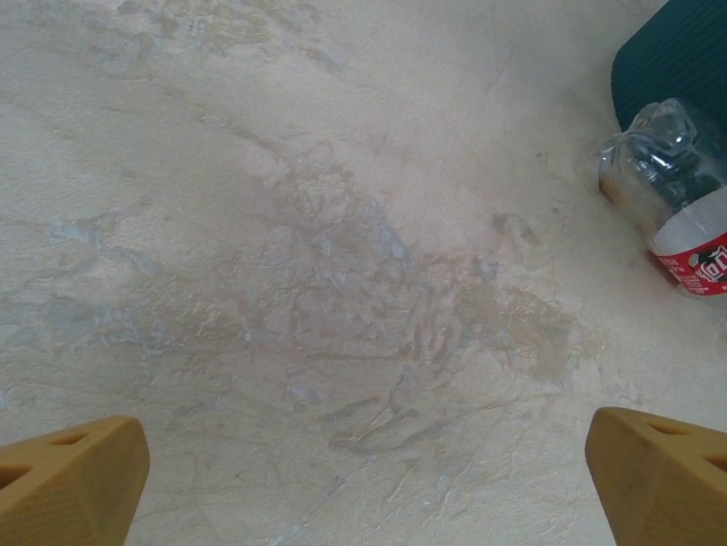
Q: Is the spot at pixel [675, 337] out past 20 inches from the camera?
(A) Yes
(B) No
A: B
Q: Is the spot at pixel [241, 151] out past 10 inches from the camera?
(A) No
(B) Yes
A: A
Q: Is the spot at pixel [364, 147] out past 21 inches from the camera?
(A) Yes
(B) No
A: B
Q: Is the spot at pixel [130, 126] out past 10 inches from the camera?
(A) No
(B) Yes
A: A
Q: Is the spot at pixel [303, 474] out past 10 inches from the camera?
(A) No
(B) Yes
A: A
Q: Is the spot at pixel [679, 178] out past 4 inches from the camera?
(A) Yes
(B) No
A: A
Q: Depth estimate for the spot at pixel [178, 414], please.
(A) 6 inches
(B) 13 inches
(C) 9 inches
A: A
